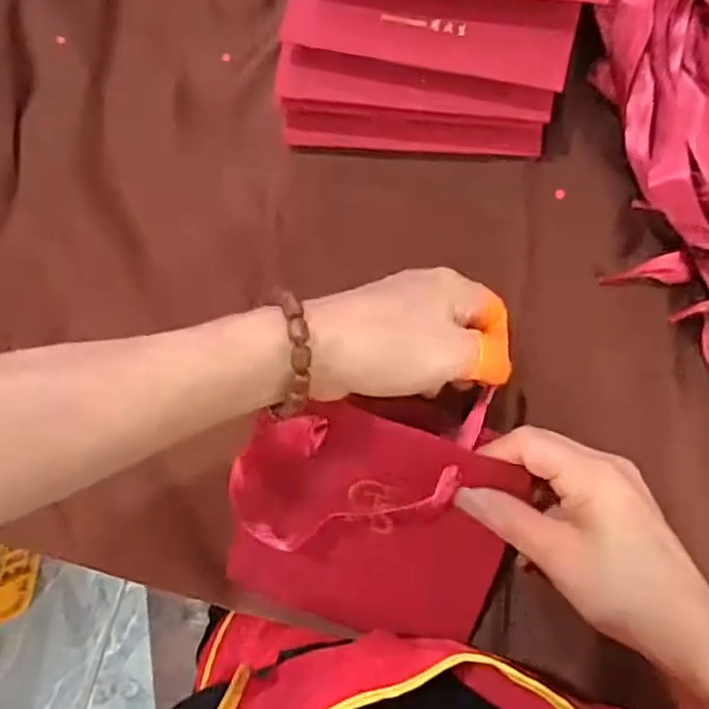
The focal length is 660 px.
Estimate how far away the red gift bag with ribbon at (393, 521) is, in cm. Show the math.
Endpoints: (228, 490), (536, 490)
Real span ≈ 15.3 cm
Apparent span = 536 - 228 = 308 px
Depth = focal length · real span / apparent span = 660 · 15.3 / 308 = 32.8 cm
